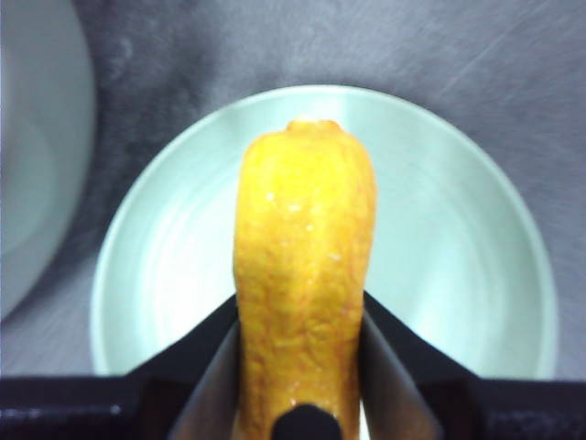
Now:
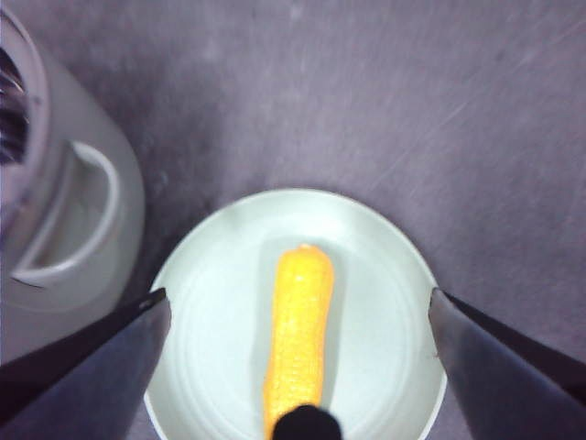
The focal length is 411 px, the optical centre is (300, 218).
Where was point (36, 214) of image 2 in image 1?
out of view
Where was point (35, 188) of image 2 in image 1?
out of view
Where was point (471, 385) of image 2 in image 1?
on the gripper
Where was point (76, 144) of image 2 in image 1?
out of view
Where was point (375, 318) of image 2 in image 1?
[436, 284]
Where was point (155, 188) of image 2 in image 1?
[112, 64]
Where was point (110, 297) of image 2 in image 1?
[43, 243]
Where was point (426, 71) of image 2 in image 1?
out of view
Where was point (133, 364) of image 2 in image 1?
on the gripper
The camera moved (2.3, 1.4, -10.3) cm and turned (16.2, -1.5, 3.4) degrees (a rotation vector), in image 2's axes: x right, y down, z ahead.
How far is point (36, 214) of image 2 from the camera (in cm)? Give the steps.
Same point in image 1: out of view, so can't triangulate
Depth ≈ 19.5 cm
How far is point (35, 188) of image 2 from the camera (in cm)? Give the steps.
Same point in image 1: out of view, so can't triangulate
Depth ≈ 19.4 cm
